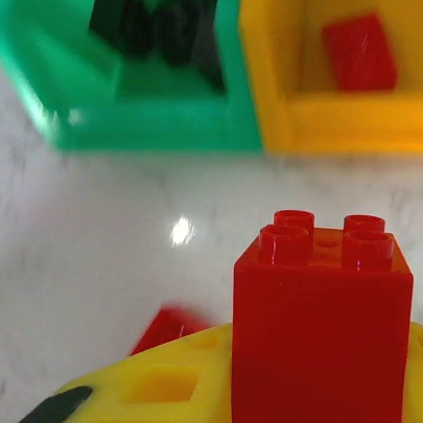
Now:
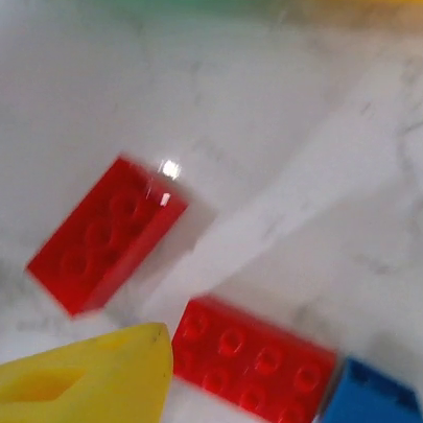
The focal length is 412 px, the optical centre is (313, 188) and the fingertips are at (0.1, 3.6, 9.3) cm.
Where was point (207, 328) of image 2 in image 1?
out of view
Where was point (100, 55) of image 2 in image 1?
[133, 209]
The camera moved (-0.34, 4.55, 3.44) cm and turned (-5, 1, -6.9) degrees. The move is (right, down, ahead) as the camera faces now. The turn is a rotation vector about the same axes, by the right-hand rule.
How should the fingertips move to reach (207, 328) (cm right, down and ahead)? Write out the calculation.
Match in image 1: out of view, so can't triangulate
Estimated depth ≈ 16.1 cm
Right of the camera = (x − centre x) × depth ÷ focal length = (207 − 313) × 16.1 ÷ 412 = -4.1 cm
Down from the camera = (y − centre y) × depth ÷ focal length = (328 − 188) × 16.1 ÷ 412 = 5.5 cm
From the fingertips = (right, down, depth) − fingertips = (-4.1, 5.5, 16.1) − (0.1, 3.6, 9.3) = (-4.2, 1.9, 6.8) cm
If I closed now, would that point be between the fingertips? no
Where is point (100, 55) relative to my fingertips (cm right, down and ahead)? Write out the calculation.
Match in image 1: (133, 209)
Lens distortion: small
Corrected for the turn = (133, 209) rotated by (5, -1, 6.9) degrees = (125, 151)
Parallax in y = 151 − 55 = 96 px
Pixels from centre = 151 − 188 = -37 px
Depth = (focal length × move down − pixels from centre × move ahead) ÷ parallax = (412 × 4.55 − (-37) × 3.44) ÷ 96 = (1874.6 − (-127.28)) ÷ 96 = 2001.88 ÷ 96 = 20.9 cm
Right of the camera = (x − centre x) × depth ÷ focal length = (100 − 313) × 20.9 ÷ 412 = -10.8 cm
Down from the camera = (y − centre y) × depth ÷ focal length = (55 − 188) × 20.9 ÷ 412 = -6.7 cm
From the fingertips = (right, down, depth) − fingertips = (-10.8, -6.7, 20.9) − (0.1, 3.6, 9.3) = (-10.9, -10.3, 11.6) cm
If I closed now, would that point be between the fingertips? no
